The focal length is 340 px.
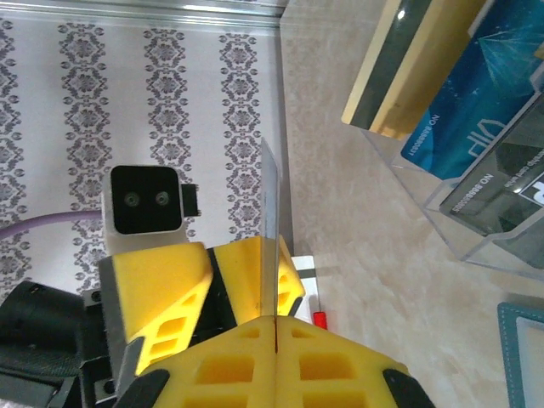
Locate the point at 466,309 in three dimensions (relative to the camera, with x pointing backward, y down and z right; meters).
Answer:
(-0.219, 0.068, 0.129)

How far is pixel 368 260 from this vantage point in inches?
13.37

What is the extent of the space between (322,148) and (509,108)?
0.985 feet

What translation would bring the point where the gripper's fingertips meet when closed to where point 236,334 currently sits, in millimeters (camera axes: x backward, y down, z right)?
(15, -5, -9)

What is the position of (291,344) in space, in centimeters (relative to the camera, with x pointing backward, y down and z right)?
(-7.3, 3.0, 0.4)

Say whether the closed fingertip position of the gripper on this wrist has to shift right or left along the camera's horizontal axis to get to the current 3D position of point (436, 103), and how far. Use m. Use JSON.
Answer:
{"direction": "right", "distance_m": 0.077}

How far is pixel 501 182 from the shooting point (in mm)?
145

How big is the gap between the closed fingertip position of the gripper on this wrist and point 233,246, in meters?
0.080

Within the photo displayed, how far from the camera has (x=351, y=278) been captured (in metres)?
0.380

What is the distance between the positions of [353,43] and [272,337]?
341 millimetres

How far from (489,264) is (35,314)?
0.283m

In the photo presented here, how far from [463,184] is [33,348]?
0.262 meters

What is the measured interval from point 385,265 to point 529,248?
0.159 meters

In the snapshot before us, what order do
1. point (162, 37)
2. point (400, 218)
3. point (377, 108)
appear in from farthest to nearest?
1. point (162, 37)
2. point (400, 218)
3. point (377, 108)

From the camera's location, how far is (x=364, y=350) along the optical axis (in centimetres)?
7.0

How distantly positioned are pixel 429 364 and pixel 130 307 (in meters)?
0.238

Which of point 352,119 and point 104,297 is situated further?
point 352,119

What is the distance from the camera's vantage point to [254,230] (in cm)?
64.1

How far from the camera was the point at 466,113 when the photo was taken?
0.152 m

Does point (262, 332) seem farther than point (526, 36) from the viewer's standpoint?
No

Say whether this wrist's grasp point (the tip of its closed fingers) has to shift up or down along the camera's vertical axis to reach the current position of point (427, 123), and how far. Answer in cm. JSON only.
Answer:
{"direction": "up", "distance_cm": 7.7}

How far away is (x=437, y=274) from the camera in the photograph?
244mm

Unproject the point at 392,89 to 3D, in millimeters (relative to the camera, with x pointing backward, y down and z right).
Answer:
(-184, -65, 66)

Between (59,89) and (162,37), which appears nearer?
(59,89)

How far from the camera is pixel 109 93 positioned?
0.571 metres

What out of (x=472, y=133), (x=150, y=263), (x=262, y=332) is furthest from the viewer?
(x=472, y=133)

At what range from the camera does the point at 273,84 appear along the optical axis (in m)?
0.642
